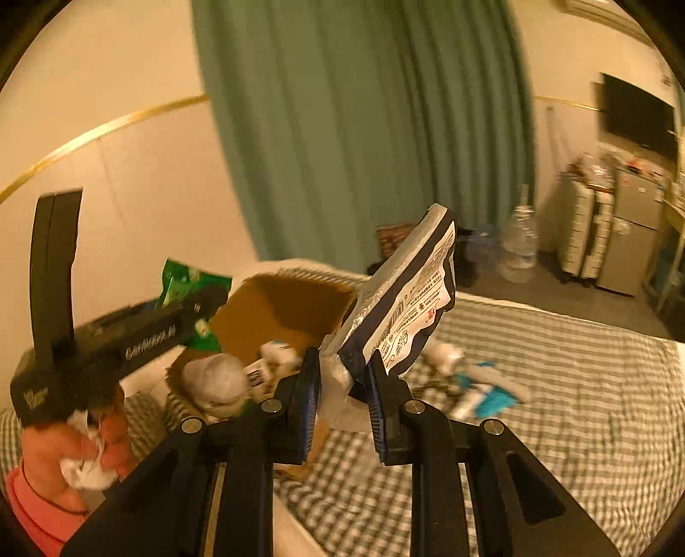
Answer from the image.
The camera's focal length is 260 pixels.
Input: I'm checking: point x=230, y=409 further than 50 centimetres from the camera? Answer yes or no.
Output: no
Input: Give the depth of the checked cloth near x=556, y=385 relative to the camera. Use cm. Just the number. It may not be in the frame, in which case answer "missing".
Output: 28.3
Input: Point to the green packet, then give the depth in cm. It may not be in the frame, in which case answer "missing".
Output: x=188, y=278, 17.4 centimetres
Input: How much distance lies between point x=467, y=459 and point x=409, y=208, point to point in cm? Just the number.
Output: 182.8
